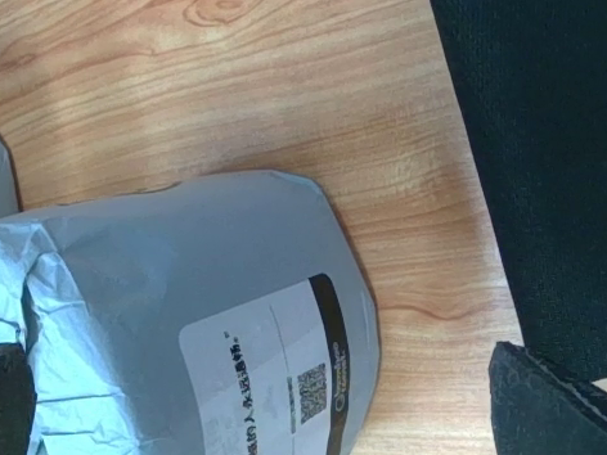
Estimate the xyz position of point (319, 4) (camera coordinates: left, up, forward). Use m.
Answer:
(-0.004, 0.067, 0.251)

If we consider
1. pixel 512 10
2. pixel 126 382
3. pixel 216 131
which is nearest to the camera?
pixel 126 382

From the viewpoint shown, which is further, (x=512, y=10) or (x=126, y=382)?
(x=512, y=10)

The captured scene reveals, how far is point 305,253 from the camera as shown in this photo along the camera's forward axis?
24.0cm

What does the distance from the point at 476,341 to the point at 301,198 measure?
0.068m

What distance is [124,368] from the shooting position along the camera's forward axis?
7.00 inches

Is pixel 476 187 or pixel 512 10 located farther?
pixel 476 187

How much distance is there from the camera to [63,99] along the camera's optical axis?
0.318 meters

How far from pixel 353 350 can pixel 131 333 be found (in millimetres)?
85

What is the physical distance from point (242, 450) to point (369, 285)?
78 millimetres

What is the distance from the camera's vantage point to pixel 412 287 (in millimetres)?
256

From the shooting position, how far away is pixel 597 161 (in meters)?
0.209

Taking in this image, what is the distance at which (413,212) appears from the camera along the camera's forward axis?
250 millimetres

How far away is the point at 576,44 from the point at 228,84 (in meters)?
0.114

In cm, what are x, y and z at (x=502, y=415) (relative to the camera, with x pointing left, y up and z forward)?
(-3.3, -3.1, 13.9)

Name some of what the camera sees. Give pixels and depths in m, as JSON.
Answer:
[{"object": "grey roll", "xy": [165, 382], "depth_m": 0.185}]

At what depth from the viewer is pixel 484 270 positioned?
0.794ft

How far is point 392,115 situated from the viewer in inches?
9.72
